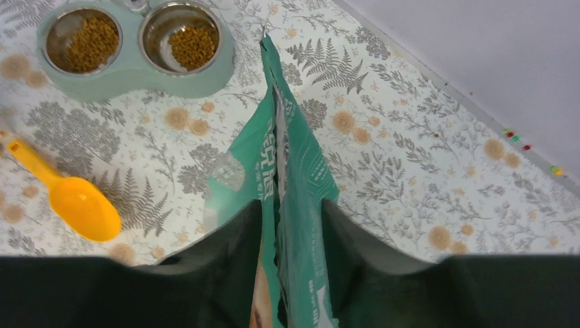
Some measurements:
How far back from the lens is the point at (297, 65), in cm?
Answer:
54.1 centimetres
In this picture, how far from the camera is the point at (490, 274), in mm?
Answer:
32 millimetres
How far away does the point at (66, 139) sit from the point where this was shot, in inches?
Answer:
18.8 inches
